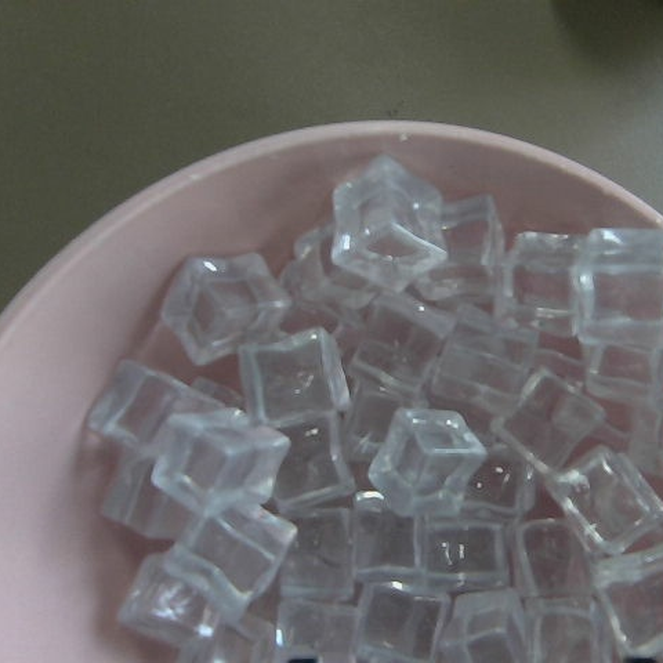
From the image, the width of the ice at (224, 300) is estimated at 0.029 metres.
